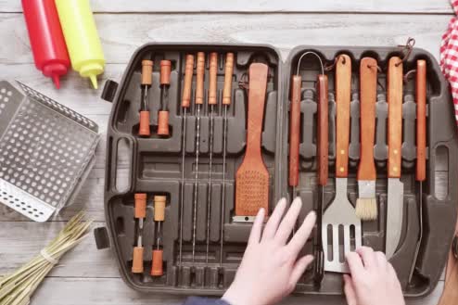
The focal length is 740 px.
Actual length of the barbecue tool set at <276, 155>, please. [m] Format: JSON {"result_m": 0.585}
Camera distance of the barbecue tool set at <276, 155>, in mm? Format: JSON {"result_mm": 1224}
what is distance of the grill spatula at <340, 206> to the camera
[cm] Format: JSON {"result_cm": 123.5}
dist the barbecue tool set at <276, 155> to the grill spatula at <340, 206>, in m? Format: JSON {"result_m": 0.137}
